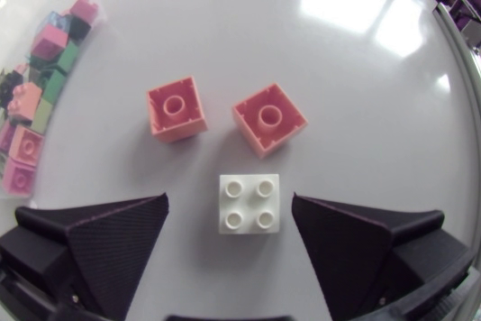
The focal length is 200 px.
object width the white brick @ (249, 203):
3.1 centimeters
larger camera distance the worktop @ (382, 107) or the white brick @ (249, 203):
the worktop
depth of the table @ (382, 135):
12.5 centimeters
